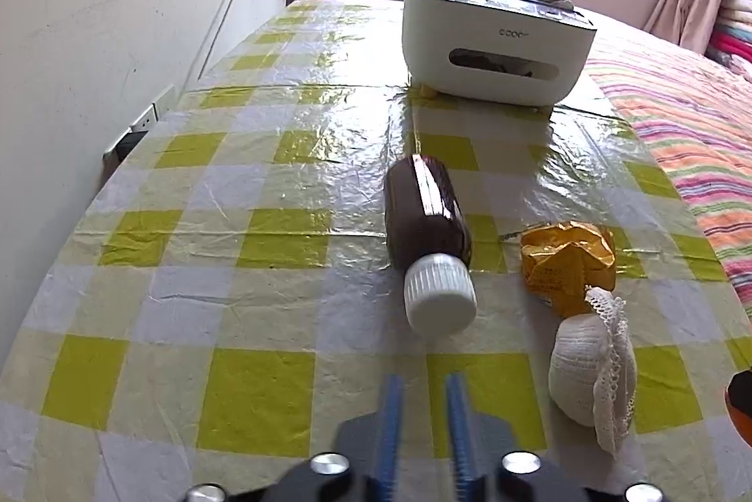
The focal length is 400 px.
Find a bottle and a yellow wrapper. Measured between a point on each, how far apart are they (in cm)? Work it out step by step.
Bottle: pixel (427, 232), depth ≈ 18.9 cm
Yellow wrapper: pixel (568, 258), depth ≈ 20.2 cm
Offset across the image ≈ 7.6 cm
Depth offset = 20.2 - 18.9 = 1.3 cm
Straight-line distance = sqrt(offset across the image^2 + depth offset^2) = sqrt(7.6^2 + 1.3^2) = 7.7 cm
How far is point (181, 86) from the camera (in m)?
0.67
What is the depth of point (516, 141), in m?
0.36
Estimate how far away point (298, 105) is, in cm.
36.5
